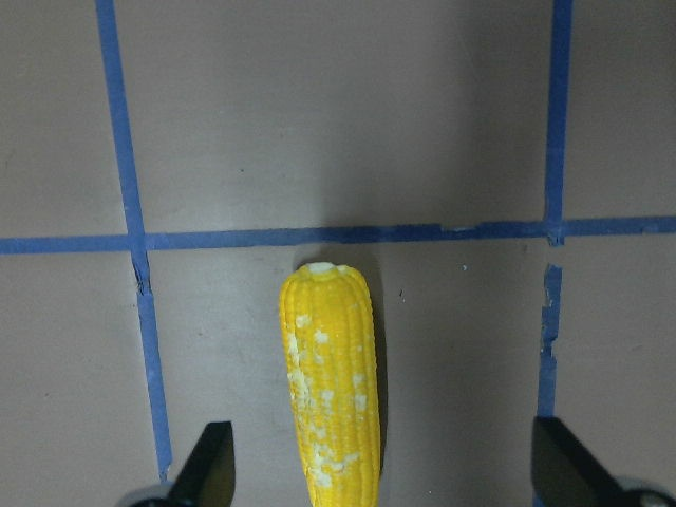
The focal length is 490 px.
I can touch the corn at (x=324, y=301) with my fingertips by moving 2 cm to the left, 3 cm up and 9 cm forward.
